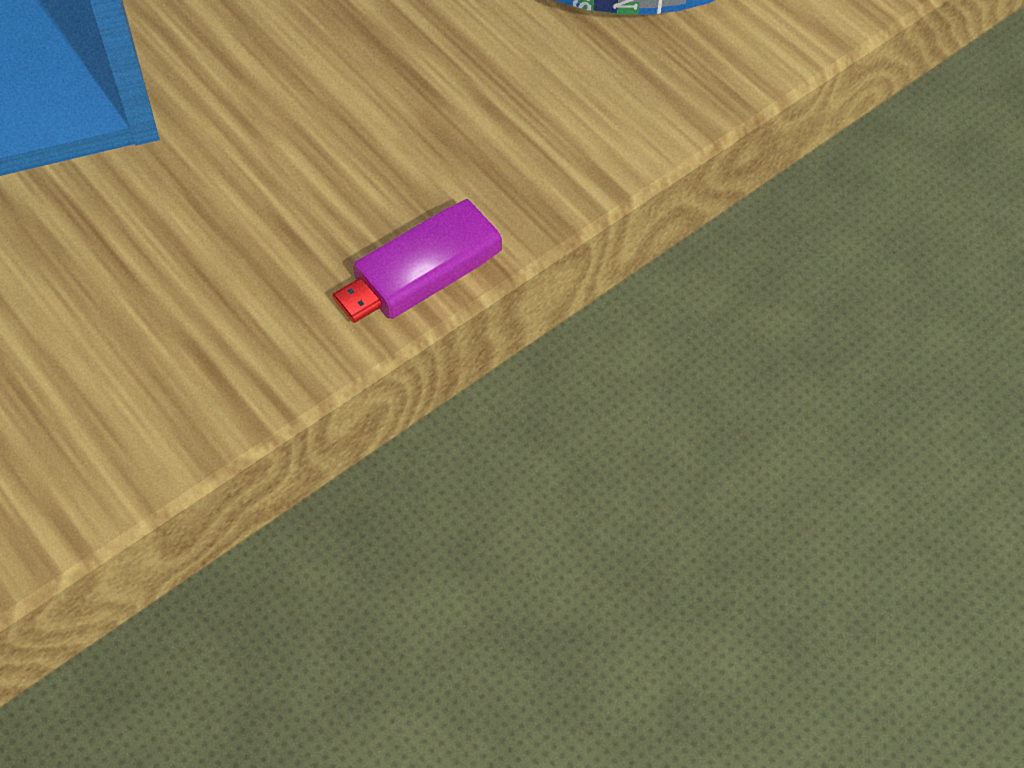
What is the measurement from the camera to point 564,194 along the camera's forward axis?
0.324 metres

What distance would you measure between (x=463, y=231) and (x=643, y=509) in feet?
2.905

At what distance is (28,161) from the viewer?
32.4 centimetres

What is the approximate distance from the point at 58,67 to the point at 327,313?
88 mm

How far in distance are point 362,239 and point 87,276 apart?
5.7 cm

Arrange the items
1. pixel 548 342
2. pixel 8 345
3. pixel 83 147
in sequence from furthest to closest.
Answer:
pixel 548 342 > pixel 83 147 > pixel 8 345

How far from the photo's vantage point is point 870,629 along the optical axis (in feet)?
3.702

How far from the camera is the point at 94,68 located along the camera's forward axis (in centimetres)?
33.4

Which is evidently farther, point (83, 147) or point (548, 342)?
point (548, 342)

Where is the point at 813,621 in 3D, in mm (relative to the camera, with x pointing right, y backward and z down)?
(227, -1131, 179)

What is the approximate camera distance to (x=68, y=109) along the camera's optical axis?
327mm

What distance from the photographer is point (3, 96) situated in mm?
329

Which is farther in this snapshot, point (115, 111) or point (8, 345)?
point (115, 111)

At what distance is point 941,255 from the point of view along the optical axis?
1308mm

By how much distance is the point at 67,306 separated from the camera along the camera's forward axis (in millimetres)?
307

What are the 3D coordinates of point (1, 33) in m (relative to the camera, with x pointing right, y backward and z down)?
(-0.115, -0.339, -0.079)

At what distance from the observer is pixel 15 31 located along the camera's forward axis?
13.35 inches

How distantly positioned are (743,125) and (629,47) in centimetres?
3.4

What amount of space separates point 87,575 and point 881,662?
0.923 meters

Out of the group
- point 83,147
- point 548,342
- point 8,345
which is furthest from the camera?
point 548,342

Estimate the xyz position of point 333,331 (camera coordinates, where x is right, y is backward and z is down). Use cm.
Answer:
(-3.6, -30.5, -1.1)

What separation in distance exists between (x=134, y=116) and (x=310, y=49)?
0.046 m
